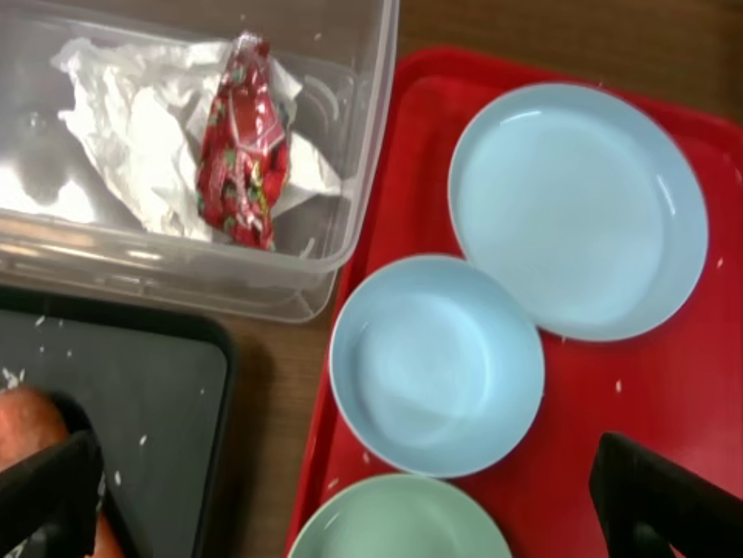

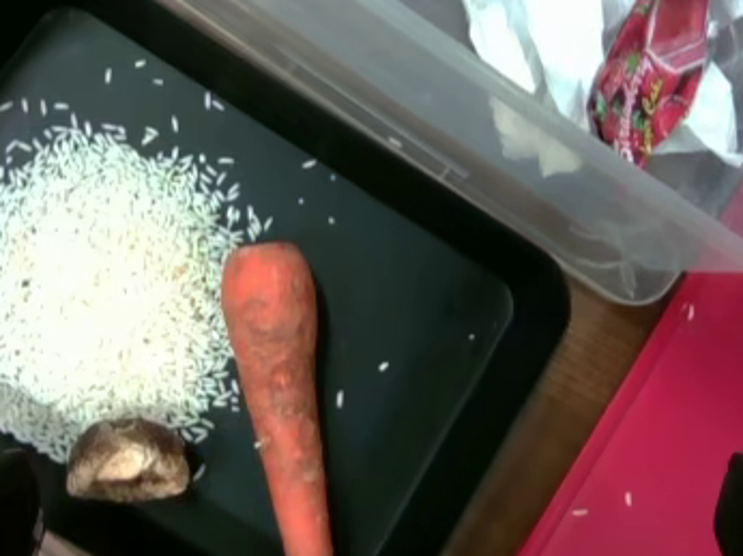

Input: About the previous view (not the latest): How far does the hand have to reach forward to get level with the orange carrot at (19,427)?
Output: Estimated 0.122 metres.
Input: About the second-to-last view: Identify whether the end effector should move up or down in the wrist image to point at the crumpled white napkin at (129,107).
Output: The answer is up.
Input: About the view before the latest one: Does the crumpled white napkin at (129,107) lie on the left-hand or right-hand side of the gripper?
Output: I'd say left.
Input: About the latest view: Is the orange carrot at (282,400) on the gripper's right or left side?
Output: For the orange carrot at (282,400), it's left.
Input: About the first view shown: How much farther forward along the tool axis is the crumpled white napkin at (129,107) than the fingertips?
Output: Approximately 0.238 metres.
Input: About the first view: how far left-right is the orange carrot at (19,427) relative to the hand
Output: About 0.168 metres to the left.
